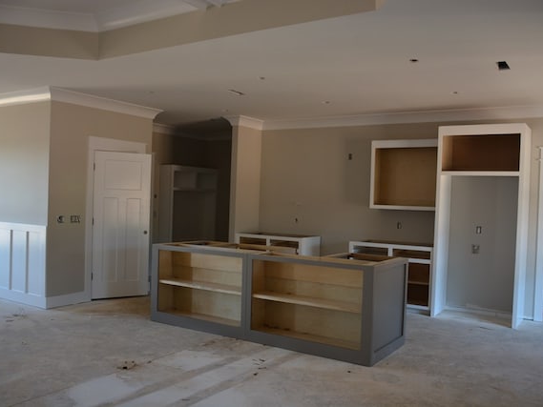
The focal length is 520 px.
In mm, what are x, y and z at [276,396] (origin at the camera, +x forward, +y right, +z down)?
(3588, 33, 1343)

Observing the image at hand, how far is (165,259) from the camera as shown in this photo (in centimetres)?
572

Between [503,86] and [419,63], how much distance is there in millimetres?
1334

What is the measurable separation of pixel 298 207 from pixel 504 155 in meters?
2.95

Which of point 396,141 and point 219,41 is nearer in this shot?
point 219,41

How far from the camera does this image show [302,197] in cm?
774

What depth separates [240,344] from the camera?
481 centimetres

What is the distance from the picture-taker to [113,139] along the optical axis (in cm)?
671

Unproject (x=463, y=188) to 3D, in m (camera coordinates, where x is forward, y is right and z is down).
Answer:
(6.56, 2.45, -0.19)

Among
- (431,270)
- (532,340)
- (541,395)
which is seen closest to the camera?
(541,395)

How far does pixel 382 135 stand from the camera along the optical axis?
710 centimetres

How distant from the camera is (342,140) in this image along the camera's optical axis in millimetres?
7380

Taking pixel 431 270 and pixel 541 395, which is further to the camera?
pixel 431 270

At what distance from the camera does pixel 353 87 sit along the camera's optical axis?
539 cm

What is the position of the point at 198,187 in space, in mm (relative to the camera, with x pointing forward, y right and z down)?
(9552, -1351, -299)

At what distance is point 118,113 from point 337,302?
155 inches

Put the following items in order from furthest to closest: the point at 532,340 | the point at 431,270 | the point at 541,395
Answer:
the point at 431,270
the point at 532,340
the point at 541,395

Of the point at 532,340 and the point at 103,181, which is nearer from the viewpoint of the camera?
the point at 532,340

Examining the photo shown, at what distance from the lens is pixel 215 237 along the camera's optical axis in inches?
384

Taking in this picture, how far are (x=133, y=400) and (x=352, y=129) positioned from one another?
496cm

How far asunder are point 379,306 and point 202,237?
581 centimetres

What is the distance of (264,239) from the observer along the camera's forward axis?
24.7 feet

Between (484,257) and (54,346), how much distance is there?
5.00 metres
